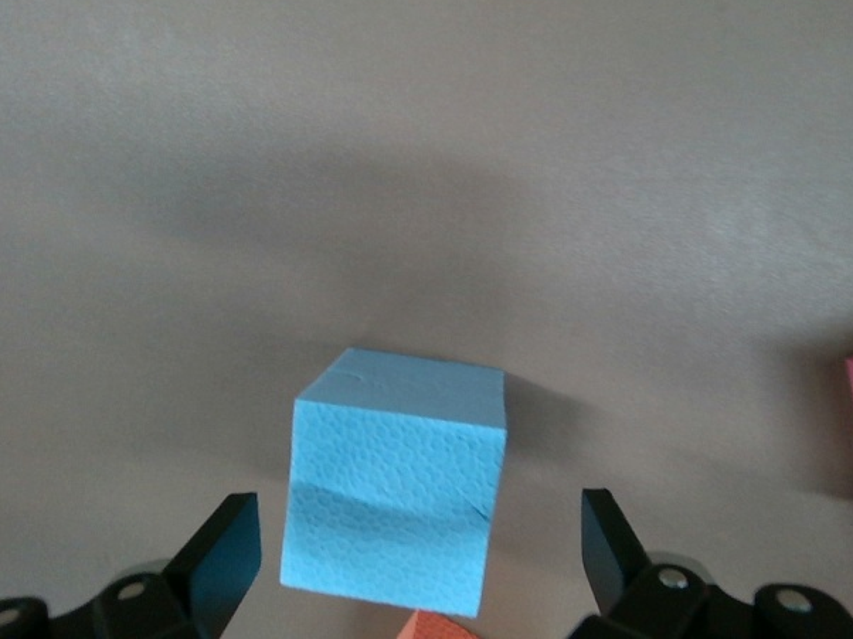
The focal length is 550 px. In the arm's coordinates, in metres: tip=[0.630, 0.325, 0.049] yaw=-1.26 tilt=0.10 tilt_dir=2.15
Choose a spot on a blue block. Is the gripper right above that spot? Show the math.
Blue block: pixel (398, 434)
Where the gripper would land: (420, 500)
Offset right in the image ≈ -0.003 m
Offset up in the image ≈ 0.025 m
Image right, in the arm's axes = (cos(yaw), sin(yaw)) = (cos(-1.26), sin(-1.26)) = (0.306, -0.952)
Image up, in the arm's axes = (-sin(yaw), cos(yaw)) = (0.952, 0.306)
Move = offset right × image right + offset up × image up = -0.003 × (0.306, -0.952) + 0.025 × (0.952, 0.306) = (0.023, 0.011) m
Goal = tip + move = (0.630, 0.325) + (0.023, 0.011) = (0.653, 0.336) m
Distance to move = √(0.023² + 0.011²) = 0.025 m
Lined up (within 0.02 m)? 0.025 ≥ 0.02, so no
